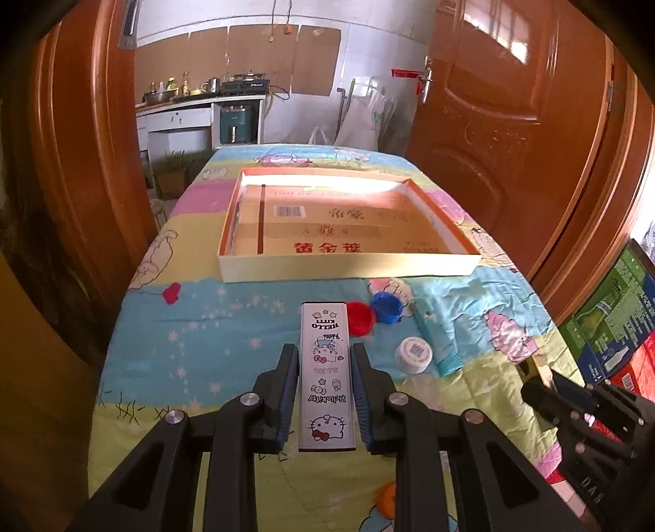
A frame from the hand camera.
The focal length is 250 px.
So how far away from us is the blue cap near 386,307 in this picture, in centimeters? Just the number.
22.5
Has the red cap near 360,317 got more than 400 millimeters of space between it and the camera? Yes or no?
no
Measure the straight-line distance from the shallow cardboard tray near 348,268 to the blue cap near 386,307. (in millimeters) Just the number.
53
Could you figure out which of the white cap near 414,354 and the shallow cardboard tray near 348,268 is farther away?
shallow cardboard tray
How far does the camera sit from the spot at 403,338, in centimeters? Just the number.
21.2
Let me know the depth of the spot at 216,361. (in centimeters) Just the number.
17.2
